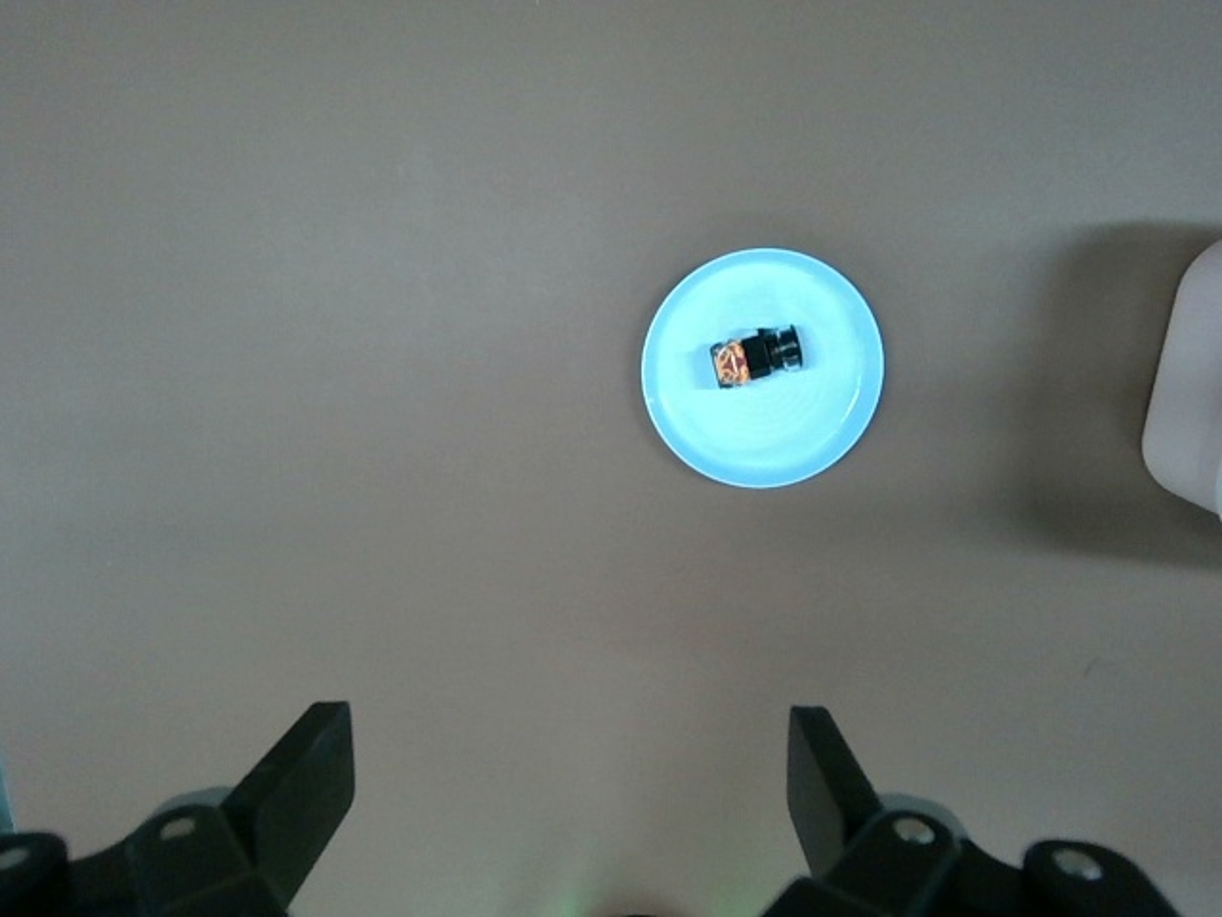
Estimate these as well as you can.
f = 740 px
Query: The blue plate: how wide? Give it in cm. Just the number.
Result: 18.5
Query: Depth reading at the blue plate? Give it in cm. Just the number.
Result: 59.4
